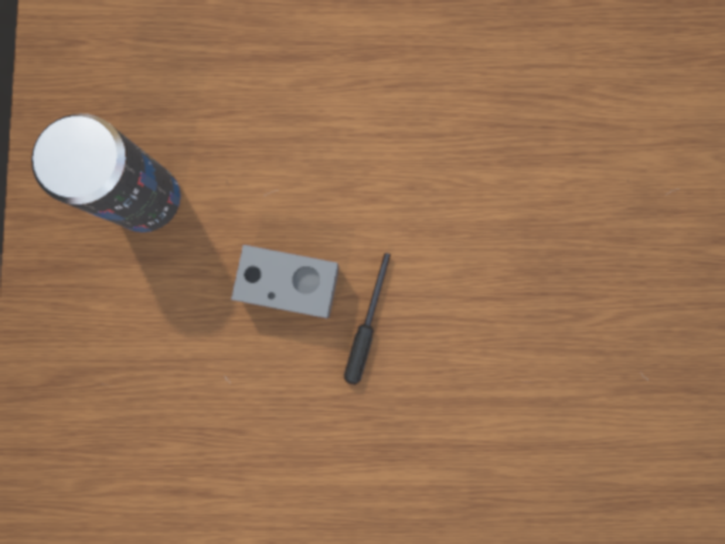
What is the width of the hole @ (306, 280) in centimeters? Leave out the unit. 2.4
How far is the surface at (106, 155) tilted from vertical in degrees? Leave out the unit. 90
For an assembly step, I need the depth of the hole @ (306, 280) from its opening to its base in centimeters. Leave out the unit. 0.8
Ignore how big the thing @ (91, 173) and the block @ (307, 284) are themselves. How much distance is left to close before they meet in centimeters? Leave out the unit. 7.8
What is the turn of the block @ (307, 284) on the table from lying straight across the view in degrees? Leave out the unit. 11
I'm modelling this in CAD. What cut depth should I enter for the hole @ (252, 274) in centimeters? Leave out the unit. 1.8
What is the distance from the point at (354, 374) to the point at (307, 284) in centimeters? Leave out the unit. 9.0
